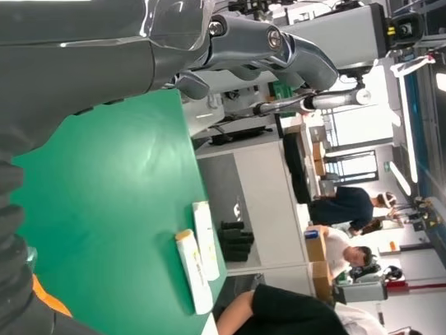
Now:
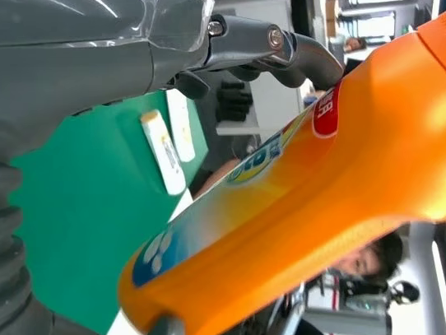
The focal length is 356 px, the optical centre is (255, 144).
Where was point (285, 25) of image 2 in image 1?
[280, 164]
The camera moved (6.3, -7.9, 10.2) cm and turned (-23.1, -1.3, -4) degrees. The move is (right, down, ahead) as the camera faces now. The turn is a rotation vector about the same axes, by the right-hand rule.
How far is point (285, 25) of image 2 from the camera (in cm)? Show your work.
Match in image 1: (280, 164)
Lens distortion: small
Without the rotation = (280, 164) rotated by (23.1, 1.3, 4) degrees = (294, 17)
Disparity in x = 294 - 285 = 9 px, too small to triangulate
Depth by eye ≈ 224.9 cm
